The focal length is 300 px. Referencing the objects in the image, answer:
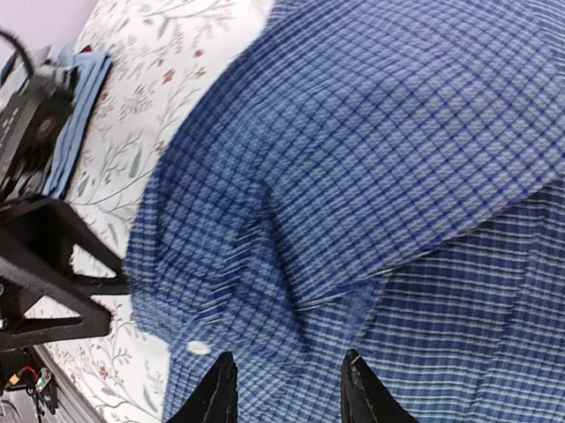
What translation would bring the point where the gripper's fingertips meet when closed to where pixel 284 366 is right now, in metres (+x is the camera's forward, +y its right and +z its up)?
(0.059, -0.001, -0.035)

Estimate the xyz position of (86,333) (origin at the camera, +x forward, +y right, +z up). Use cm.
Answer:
(12.0, -9.9, -6.2)

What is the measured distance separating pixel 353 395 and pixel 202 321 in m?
0.103

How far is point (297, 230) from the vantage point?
0.164m

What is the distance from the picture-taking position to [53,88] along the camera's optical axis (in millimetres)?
109

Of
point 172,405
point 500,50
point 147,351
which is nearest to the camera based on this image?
point 500,50

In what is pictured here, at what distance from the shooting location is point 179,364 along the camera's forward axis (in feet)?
0.602

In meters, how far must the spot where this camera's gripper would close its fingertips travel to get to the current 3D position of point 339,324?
0.062

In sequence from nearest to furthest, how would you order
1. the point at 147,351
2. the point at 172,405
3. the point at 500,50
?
the point at 500,50 → the point at 172,405 → the point at 147,351

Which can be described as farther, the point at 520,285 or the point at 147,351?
the point at 147,351

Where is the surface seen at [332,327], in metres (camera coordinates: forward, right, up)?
(0.150, 0.026, -0.062)

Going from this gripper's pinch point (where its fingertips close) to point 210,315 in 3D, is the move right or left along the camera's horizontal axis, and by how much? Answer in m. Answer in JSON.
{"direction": "left", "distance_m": 0.041}

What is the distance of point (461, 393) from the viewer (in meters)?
0.117

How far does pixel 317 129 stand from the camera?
15.0cm

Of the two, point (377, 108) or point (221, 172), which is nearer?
point (377, 108)

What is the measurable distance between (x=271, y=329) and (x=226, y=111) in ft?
0.399

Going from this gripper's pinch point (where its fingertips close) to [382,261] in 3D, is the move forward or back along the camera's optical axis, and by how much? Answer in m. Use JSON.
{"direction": "forward", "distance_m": 0.039}

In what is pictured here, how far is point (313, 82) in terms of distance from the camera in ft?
0.489

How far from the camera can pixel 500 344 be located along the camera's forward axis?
11.3 cm

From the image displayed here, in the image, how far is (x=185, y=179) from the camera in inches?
6.24

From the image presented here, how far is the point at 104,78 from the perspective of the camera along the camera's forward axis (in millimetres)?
331

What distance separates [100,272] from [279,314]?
0.215 metres

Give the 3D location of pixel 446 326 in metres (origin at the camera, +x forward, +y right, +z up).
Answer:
(0.126, 0.080, -0.058)

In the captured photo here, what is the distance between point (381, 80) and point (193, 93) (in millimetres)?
169

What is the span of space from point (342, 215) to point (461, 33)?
0.392 ft

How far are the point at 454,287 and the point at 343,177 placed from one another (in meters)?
0.080

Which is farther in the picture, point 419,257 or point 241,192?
point 241,192
